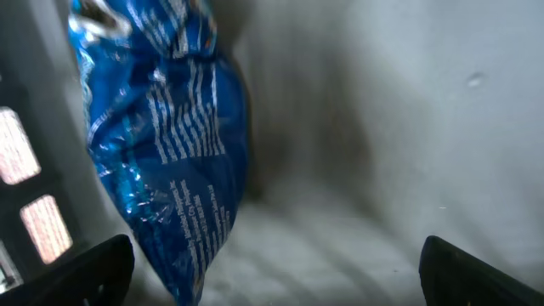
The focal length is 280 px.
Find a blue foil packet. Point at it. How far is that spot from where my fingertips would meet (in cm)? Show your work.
Where the fingertips would meet: at (270, 251), depth ≈ 9.5 cm
Blue foil packet: at (165, 103), depth ≈ 8.8 cm
Forward = object depth − fingertip depth = 8.8 − 9.5 = -0.7 cm
Right of the fingertips ≈ -3.4 cm
Down from the fingertips ≈ -5.0 cm
Straight-line distance = √(forward² + right² + down²) = √((-0.7)² + (-3.4)² + (-5.0)²) = 6.1 cm
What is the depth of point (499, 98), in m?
0.118
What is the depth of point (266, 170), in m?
0.129
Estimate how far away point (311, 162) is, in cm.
12.8
